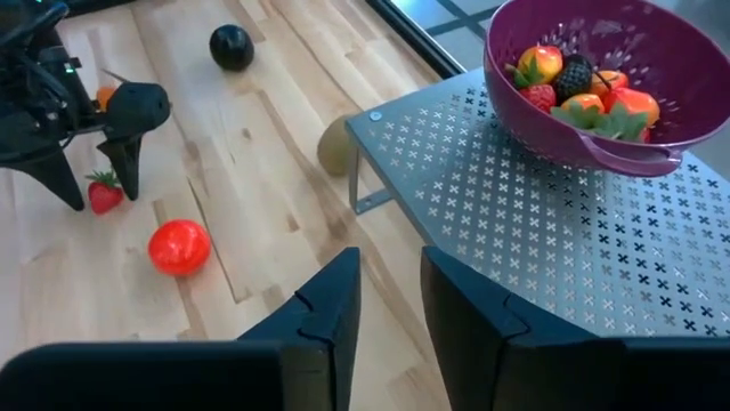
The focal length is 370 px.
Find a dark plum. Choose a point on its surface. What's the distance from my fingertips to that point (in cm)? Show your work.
Where the fingertips would meet: at (399, 266), depth ≈ 10.9 cm
Dark plum: at (233, 46), depth ≈ 49.1 cm
Ahead = object depth − fingertip depth = 49.1 − 10.9 = 38.2 cm
Right of the fingertips ≈ -18.2 cm
Down from the fingertips ≈ -22.6 cm
Straight-line distance = √(ahead² + right² + down²) = √(38.2² + (-18.2)² + (-22.6)²) = 48.0 cm
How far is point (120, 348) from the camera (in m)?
0.04
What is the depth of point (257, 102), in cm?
49.1
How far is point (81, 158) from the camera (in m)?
0.44
